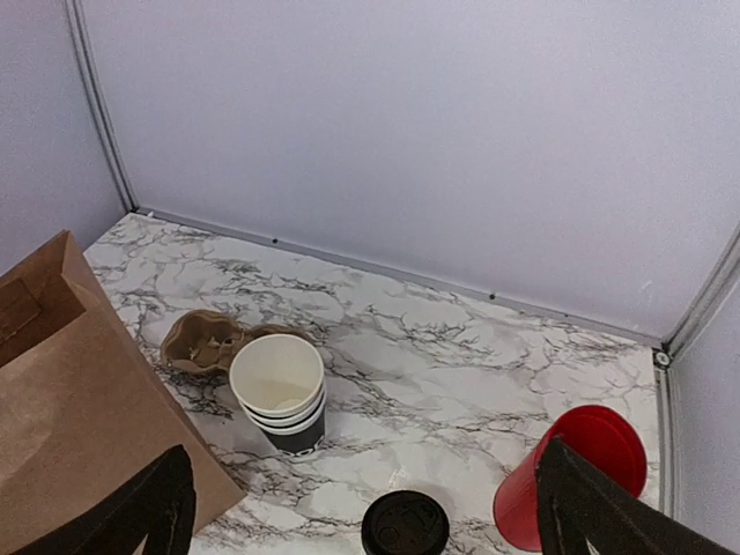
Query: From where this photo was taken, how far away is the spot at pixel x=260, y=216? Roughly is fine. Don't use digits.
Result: twenty-nine inches
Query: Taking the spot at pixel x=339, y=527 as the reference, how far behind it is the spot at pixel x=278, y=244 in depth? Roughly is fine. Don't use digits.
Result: fifteen inches
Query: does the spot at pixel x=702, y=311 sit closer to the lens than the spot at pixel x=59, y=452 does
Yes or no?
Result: no
